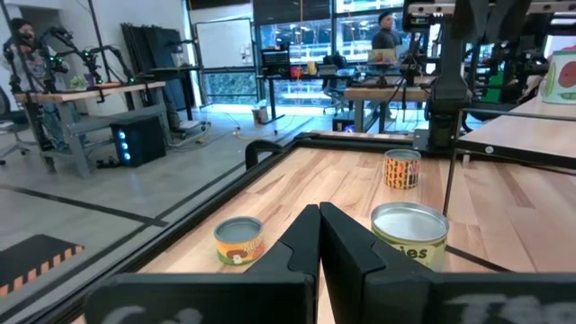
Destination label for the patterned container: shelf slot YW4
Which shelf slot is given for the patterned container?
Shelf slot YW4

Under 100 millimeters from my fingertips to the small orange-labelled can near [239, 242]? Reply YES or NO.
NO.

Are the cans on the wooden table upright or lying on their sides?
Upright

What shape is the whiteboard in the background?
The whiteboard is rectangular.

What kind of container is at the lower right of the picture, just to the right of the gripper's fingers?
Can

